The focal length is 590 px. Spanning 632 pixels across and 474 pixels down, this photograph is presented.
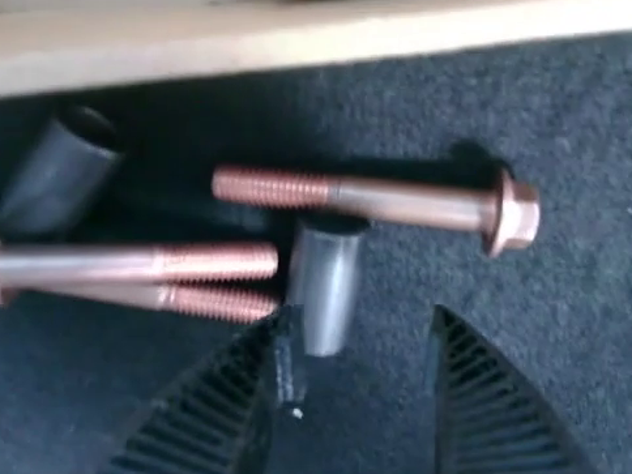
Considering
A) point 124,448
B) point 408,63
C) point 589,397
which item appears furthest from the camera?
point 589,397

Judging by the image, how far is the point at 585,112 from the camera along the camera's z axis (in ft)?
0.438

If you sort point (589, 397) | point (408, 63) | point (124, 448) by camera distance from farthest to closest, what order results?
1. point (589, 397)
2. point (408, 63)
3. point (124, 448)

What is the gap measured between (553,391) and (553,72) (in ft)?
0.308

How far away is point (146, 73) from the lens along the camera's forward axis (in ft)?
0.316

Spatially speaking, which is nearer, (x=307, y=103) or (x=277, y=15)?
(x=277, y=15)

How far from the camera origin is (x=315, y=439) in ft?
0.613

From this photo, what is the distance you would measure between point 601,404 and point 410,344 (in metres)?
0.062

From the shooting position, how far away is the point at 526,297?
155 millimetres

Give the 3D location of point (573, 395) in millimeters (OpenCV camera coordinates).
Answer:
(77, 47, 171)

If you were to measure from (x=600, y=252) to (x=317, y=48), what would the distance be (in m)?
0.097

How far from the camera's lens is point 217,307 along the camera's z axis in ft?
0.520

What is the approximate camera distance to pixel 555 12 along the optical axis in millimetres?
89

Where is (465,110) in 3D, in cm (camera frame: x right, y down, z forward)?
(3.5, -2.9, 13.5)

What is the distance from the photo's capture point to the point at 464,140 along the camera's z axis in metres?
0.139

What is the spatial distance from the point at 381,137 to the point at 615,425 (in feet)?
0.379

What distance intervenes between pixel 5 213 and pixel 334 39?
0.098 meters

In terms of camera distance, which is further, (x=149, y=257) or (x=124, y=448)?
(x=149, y=257)

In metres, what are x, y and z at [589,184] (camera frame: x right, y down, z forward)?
(0.067, -0.013, 0.141)

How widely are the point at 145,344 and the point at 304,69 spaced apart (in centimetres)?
9.3

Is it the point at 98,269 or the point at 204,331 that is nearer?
the point at 98,269

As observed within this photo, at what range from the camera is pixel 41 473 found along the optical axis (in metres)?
0.200

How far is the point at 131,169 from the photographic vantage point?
150mm
